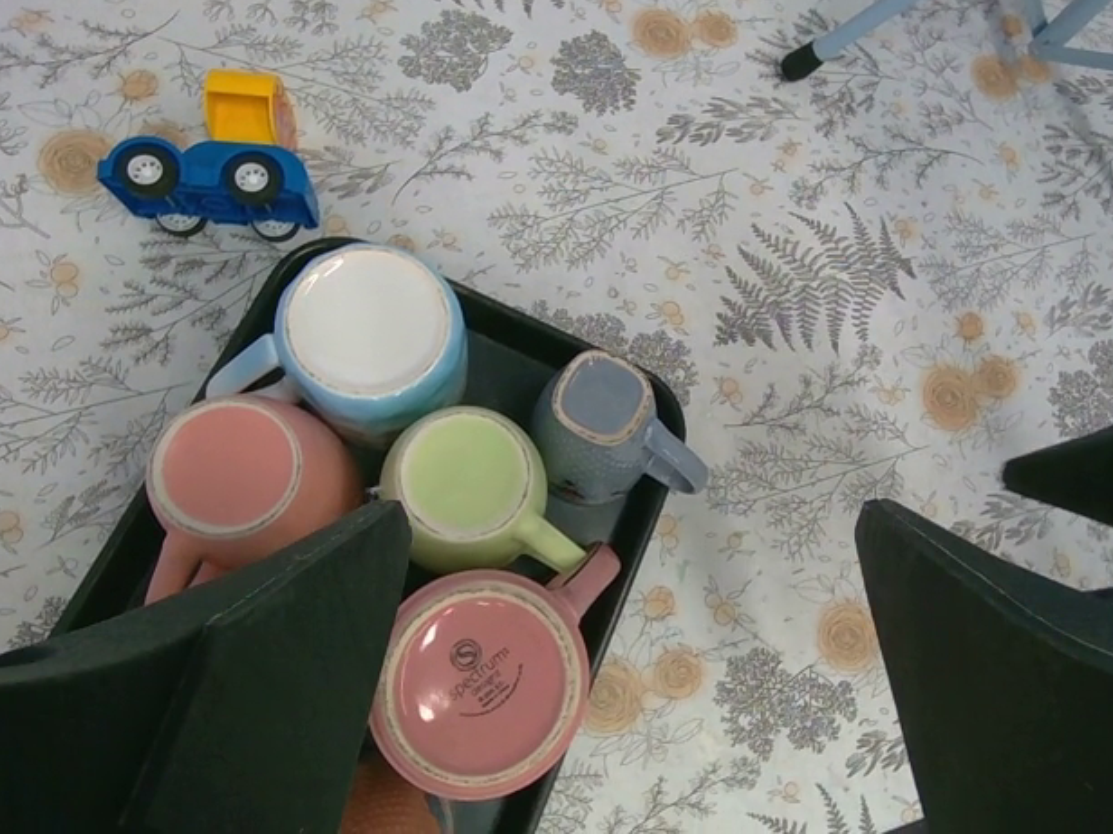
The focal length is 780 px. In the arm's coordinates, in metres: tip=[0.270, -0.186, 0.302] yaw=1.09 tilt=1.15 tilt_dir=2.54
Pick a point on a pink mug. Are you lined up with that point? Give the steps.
Pink mug: pixel (483, 690)
Spot straight below the gripper: (516, 578)
Gap right in the picture: about -0.019 m
Gap up in the picture: about -0.047 m
Picture right, in the arm's axes = (cos(yaw), sin(yaw)) = (cos(1.09), sin(1.09)) = (0.462, 0.887)
Picture up, in the arm's axes = (-sin(yaw), cos(yaw)) = (-0.887, 0.462)
Move = gap right * picture right + gap up * picture up = -0.019 * (0.462, 0.887) + (-0.047) * (-0.887, 0.462) = (0.033, -0.039) m
Target = tip + move = (0.270, -0.186) + (0.033, -0.039) = (0.303, -0.225) m
Distance to move = sqrt(0.033^2 + (-0.039)^2) = 0.051 m
Lined up (within 0.02 m)? 0.051 >= 0.02, so no
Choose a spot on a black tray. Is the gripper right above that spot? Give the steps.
Black tray: pixel (519, 347)
Spot straight below the gripper: (516, 578)
Gap right in the picture: about -0.004 m
Gap up in the picture: about 0.131 m
Picture right, in the arm's axes = (cos(yaw), sin(yaw)) = (cos(1.09), sin(1.09)) = (0.462, 0.887)
Picture up, in the arm's axes = (-sin(yaw), cos(yaw)) = (-0.887, 0.462)
Move = gap right * picture right + gap up * picture up = -0.004 * (0.462, 0.887) + 0.131 * (-0.887, 0.462) = (-0.118, 0.057) m
Target = tip + move = (0.270, -0.186) + (-0.118, 0.057) = (0.152, -0.129) m
Distance to move = sqrt((-0.118)^2 + 0.057^2) = 0.131 m
Lined up (within 0.02 m)? 0.131 >= 0.02, so no
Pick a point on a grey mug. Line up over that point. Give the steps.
Grey mug: pixel (604, 441)
Spot straight below the gripper: (516, 578)
Gap right in the picture: about 0.031 m
Gap up in the picture: about 0.058 m
Picture right, in the arm's axes = (cos(yaw), sin(yaw)) = (cos(1.09), sin(1.09)) = (0.462, 0.887)
Picture up, in the arm's axes = (-sin(yaw), cos(yaw)) = (-0.887, 0.462)
Move = gap right * picture right + gap up * picture up = 0.031 * (0.462, 0.887) + 0.058 * (-0.887, 0.462) = (-0.037, 0.054) m
Target = tip + move = (0.270, -0.186) + (-0.037, 0.054) = (0.233, -0.132) m
Distance to move = sqrt((-0.037)^2 + 0.054^2) = 0.065 m
Already lined up (within 0.02 m)? 0.065 >= 0.02, so no
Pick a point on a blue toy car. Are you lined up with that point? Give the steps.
Blue toy car: pixel (226, 183)
Spot straight below the gripper: (516, 578)
Gap right in the picture: about -0.154 m
Gap up in the picture: about 0.188 m
Picture right, in the arm's axes = (cos(yaw), sin(yaw)) = (cos(1.09), sin(1.09)) = (0.462, 0.887)
Picture up, in the arm's axes = (-sin(yaw), cos(yaw)) = (-0.887, 0.462)
Move = gap right * picture right + gap up * picture up = -0.154 * (0.462, 0.887) + 0.188 * (-0.887, 0.462) = (-0.238, -0.050) m
Target = tip + move = (0.270, -0.186) + (-0.238, -0.050) = (0.032, -0.236) m
Distance to move = sqrt((-0.238)^2 + (-0.050)^2) = 0.243 m
Lined up (within 0.02 m)? 0.243 >= 0.02, so no
